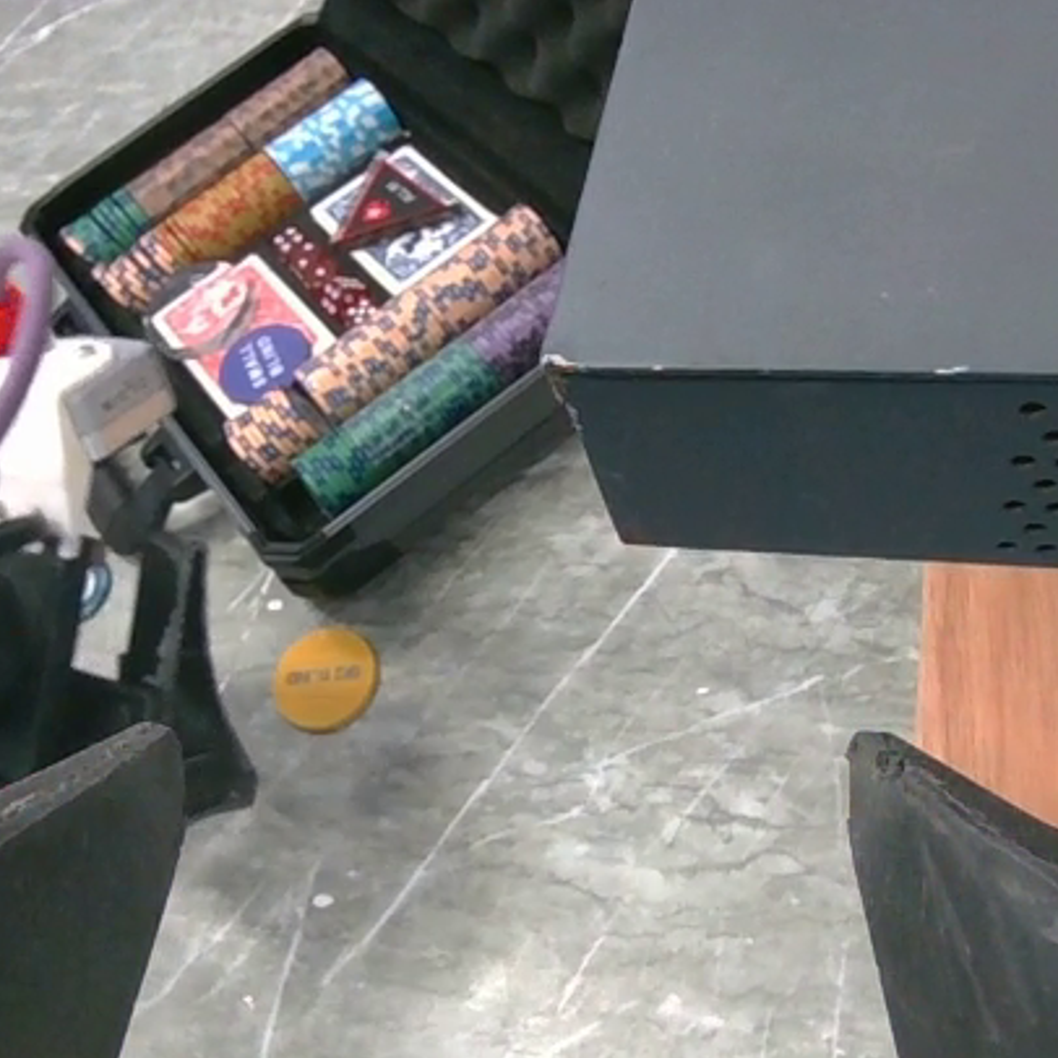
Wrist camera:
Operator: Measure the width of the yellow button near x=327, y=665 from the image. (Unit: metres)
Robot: Roughly 0.047m.
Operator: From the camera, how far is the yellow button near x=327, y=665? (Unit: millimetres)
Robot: That's 495mm.
